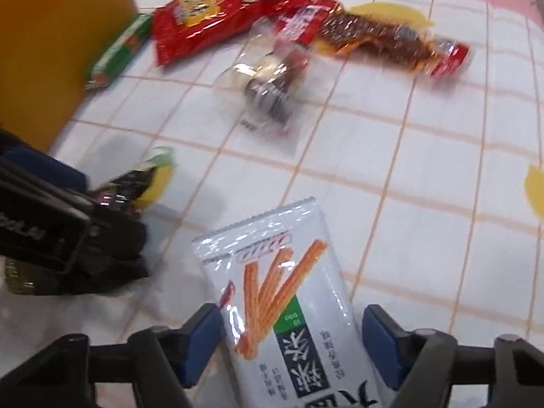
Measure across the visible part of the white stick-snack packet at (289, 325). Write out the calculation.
Physical size ≈ 4.9 cm
Edge pixels: (228, 345), (351, 306)
Apparent size = √((351 − 228)² + (345 − 306)²) = 129 px
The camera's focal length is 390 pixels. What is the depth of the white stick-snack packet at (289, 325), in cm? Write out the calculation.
Depth = focal length × physical size ÷ apparent size = 390 × 4.9 ÷ 129 = 14.8 cm
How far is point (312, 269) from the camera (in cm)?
15.2
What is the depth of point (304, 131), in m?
0.22
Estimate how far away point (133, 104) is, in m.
0.25
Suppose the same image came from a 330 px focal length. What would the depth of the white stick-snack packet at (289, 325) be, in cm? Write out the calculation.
Depth = focal length × physical size ÷ apparent size = 330 × 4.9 ÷ 129 = 12.5 cm
